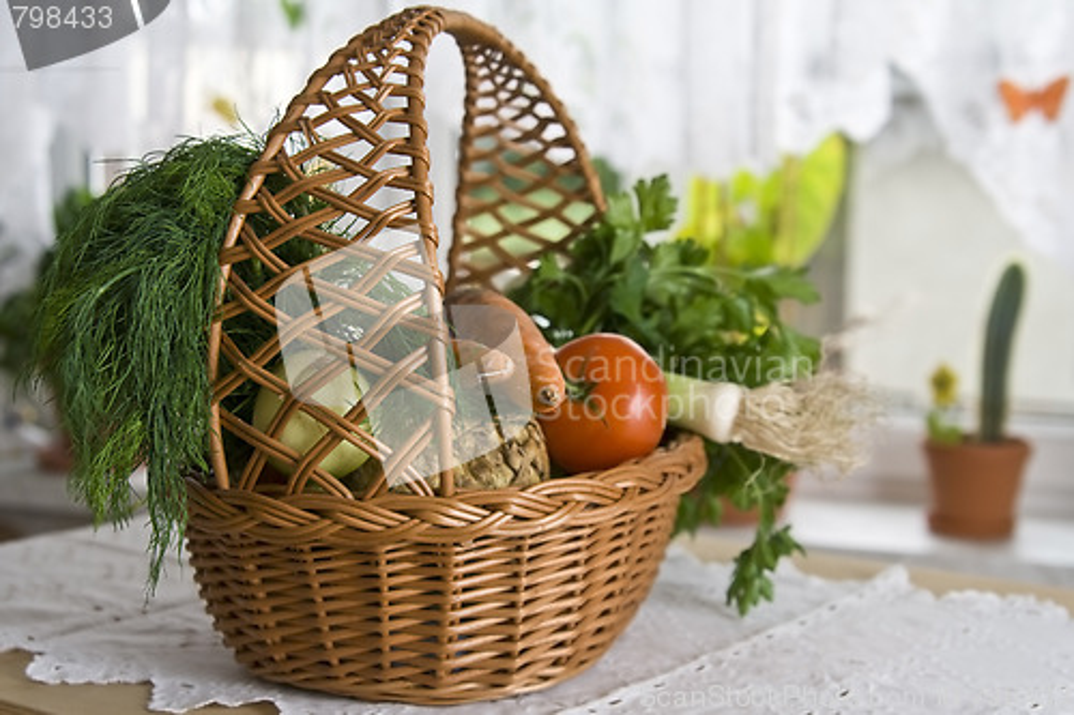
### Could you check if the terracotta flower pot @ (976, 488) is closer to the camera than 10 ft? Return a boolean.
true

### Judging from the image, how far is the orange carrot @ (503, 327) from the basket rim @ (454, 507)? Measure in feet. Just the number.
0.4

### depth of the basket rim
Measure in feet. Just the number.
3.0

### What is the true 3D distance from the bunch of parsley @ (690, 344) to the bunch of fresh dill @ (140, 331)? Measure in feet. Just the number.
1.3

